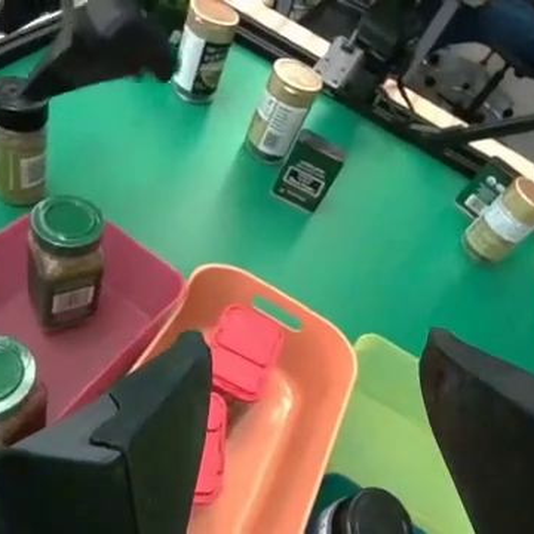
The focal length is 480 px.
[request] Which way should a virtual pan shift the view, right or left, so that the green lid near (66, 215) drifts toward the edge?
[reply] right
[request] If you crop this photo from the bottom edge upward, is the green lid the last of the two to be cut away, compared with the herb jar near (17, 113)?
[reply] no
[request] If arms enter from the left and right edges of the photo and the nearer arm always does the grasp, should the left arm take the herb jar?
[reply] yes
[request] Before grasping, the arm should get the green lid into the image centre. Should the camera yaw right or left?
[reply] left
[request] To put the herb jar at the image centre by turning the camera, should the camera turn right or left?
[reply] left
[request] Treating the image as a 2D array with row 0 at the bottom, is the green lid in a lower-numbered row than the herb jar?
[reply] yes
